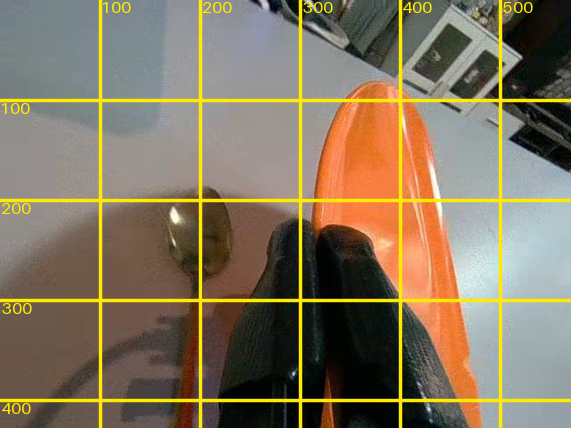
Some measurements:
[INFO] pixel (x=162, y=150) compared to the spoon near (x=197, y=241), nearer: spoon near (x=197, y=241)
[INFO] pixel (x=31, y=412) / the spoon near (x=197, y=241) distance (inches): 4
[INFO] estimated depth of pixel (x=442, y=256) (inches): 8
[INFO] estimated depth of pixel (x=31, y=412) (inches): 5
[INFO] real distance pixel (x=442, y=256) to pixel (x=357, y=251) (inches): 6
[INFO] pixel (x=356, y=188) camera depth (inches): 6
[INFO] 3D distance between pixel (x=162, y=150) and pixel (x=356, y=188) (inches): 6
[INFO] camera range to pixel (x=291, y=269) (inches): 3
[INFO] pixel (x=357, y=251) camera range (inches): 3
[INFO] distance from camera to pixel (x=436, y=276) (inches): 8
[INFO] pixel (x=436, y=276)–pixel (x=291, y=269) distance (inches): 6
